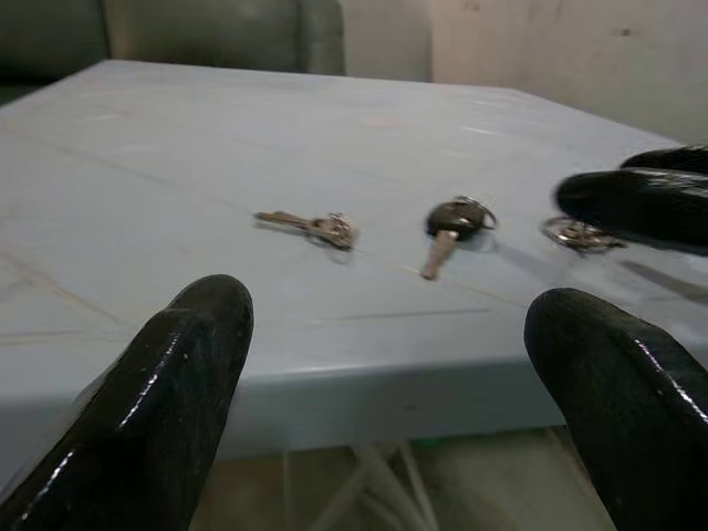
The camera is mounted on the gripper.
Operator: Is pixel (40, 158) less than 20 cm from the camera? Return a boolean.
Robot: False
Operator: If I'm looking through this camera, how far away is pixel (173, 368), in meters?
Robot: Approximately 0.065 m
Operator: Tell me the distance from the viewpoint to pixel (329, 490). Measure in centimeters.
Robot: Approximately 79.2 cm
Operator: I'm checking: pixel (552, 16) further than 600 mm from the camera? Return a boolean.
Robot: True
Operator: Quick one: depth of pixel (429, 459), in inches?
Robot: Approximately 37.1 in
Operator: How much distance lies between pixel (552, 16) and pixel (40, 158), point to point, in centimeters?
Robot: Approximately 106.6 cm
